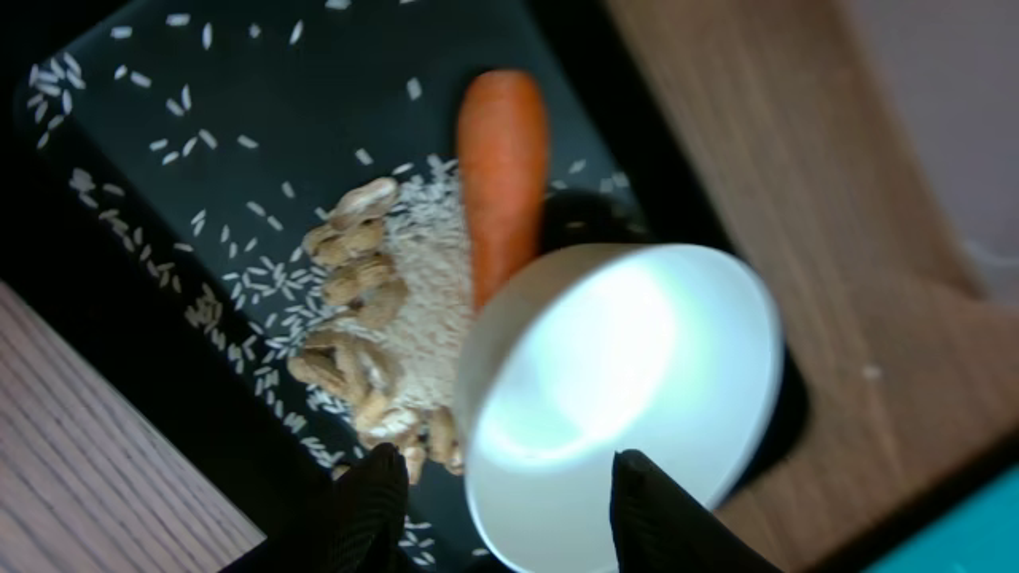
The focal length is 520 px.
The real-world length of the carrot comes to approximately 73 mm.
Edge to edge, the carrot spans 30 mm.
